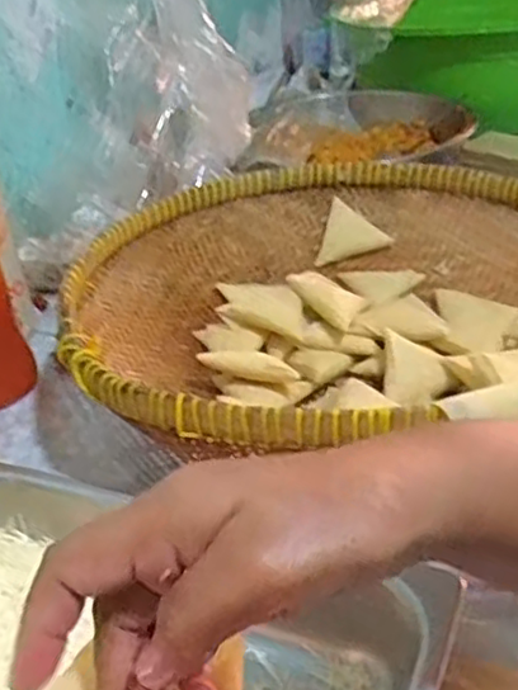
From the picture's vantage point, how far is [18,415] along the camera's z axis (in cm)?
65.3

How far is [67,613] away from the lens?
0.237m

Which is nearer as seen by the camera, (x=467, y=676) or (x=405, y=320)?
(x=467, y=676)

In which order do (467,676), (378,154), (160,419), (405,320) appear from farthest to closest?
(378,154)
(405,320)
(160,419)
(467,676)

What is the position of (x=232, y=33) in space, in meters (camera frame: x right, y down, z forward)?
(-0.043, -0.516, 1.357)

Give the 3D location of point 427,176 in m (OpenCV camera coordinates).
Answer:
(0.163, -0.162, 0.784)

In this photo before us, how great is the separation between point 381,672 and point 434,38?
2.834ft

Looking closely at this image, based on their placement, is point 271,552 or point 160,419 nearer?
point 271,552

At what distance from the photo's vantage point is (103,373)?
0.492 metres

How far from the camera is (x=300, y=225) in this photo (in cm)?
81.0

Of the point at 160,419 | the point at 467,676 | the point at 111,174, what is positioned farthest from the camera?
the point at 111,174

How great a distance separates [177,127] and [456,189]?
10.89 inches

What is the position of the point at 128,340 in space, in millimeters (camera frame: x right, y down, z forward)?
(-106, -3, 652)

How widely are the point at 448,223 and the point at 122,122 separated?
344mm

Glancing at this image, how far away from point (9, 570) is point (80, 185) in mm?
506

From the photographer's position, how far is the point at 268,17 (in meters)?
1.402

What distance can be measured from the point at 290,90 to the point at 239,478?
1.157 meters

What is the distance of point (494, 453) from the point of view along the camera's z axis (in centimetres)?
25.4

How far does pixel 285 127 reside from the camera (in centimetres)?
99.0

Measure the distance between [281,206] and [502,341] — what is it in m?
0.285

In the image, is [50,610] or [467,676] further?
[467,676]

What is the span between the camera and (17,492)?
1.571 ft

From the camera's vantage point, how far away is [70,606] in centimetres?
23.7
